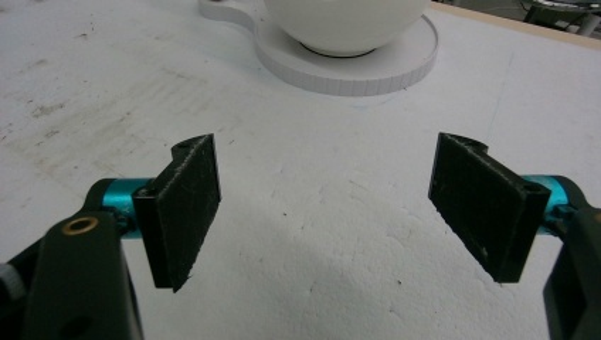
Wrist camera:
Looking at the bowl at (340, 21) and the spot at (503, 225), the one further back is the bowl at (340, 21).
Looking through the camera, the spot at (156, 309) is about 14.0 centimeters away.
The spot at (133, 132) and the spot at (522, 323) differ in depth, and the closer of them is the spot at (522, 323).
